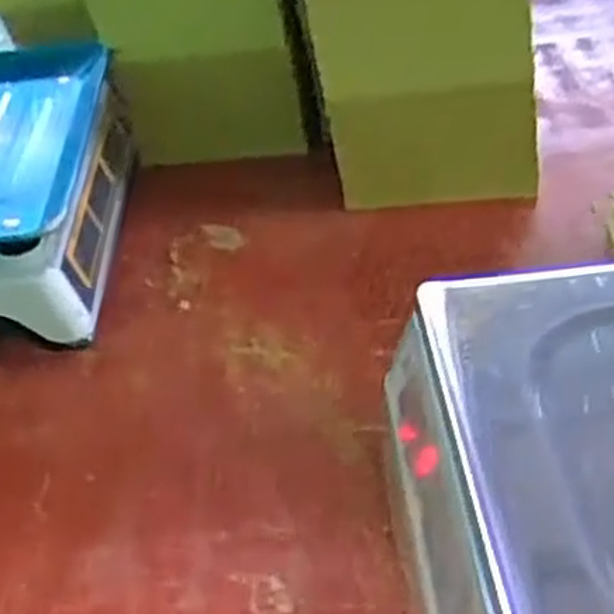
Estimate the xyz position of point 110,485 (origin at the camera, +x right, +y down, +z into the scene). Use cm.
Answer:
(-12.0, 10.9, 57.2)

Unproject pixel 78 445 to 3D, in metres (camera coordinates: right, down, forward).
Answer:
(-0.147, 0.089, 0.599)

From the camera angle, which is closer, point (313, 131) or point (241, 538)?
point (241, 538)

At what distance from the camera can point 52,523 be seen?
0.554 metres

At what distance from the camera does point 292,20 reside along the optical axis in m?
0.817

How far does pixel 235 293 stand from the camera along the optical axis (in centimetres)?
71.7

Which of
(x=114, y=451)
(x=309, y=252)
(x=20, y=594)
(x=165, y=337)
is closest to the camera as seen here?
(x=20, y=594)

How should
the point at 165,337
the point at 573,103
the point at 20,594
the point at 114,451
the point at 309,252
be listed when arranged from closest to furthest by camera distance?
the point at 20,594
the point at 114,451
the point at 165,337
the point at 309,252
the point at 573,103

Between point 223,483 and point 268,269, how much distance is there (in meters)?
0.222

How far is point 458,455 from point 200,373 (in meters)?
0.247

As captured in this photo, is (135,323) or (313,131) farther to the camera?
(313,131)

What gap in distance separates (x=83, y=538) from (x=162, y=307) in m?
0.217

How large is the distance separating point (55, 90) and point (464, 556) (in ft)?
1.889

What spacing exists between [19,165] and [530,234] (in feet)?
1.414

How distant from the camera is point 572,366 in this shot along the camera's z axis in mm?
481

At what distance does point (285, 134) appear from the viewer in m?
0.919

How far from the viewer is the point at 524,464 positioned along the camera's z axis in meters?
0.431

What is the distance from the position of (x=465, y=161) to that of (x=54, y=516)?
41.5 cm

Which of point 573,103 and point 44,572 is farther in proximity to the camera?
point 573,103

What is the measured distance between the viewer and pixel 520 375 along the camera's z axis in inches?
18.82

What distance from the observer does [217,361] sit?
0.659 metres

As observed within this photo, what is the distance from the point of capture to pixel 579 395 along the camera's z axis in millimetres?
465

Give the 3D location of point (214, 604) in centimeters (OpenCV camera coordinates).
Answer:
(-4.9, 15.9, 50.0)
